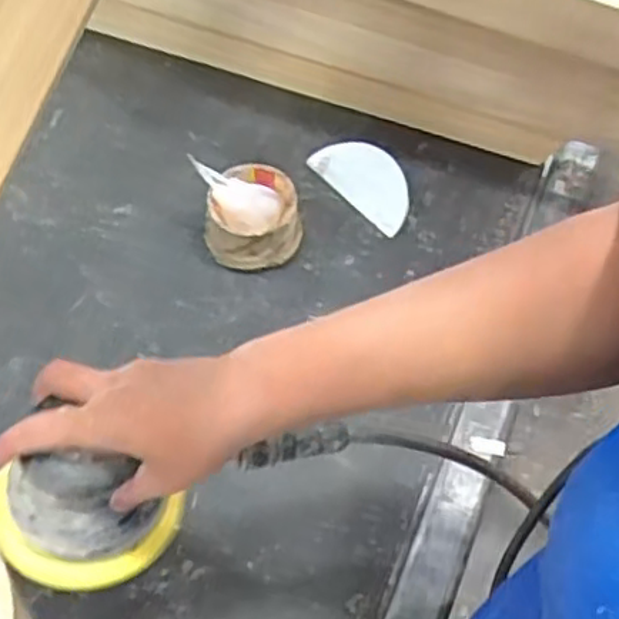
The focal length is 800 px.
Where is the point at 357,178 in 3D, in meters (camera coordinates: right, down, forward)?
(0.048, -0.131, 0.806)

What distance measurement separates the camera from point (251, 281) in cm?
75.6

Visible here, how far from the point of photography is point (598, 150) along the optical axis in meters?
0.782

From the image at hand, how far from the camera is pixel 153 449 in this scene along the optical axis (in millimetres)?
419

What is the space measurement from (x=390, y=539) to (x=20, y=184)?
1.655 ft

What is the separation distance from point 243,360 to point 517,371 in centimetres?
14.0

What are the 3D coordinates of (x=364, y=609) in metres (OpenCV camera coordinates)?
(0.042, 0.232, 0.618)

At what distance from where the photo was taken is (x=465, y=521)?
663mm

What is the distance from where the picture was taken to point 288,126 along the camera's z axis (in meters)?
0.854

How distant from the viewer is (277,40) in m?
0.829

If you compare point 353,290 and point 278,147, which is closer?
point 353,290

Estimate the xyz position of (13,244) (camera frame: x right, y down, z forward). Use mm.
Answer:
(-292, -64, 769)

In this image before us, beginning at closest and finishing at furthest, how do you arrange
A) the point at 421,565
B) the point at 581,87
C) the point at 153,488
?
the point at 153,488
the point at 421,565
the point at 581,87

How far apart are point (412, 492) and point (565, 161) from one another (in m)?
0.367

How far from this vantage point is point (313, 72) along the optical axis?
2.775 feet

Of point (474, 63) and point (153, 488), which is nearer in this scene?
point (153, 488)

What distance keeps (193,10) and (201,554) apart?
1.809 ft

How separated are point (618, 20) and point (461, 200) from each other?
0.717ft

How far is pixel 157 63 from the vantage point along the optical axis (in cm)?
89.0

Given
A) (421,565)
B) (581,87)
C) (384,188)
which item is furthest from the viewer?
(384,188)

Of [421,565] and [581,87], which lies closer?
[421,565]

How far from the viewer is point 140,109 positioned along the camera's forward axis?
0.862 m

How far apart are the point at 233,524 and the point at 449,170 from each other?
42.6cm
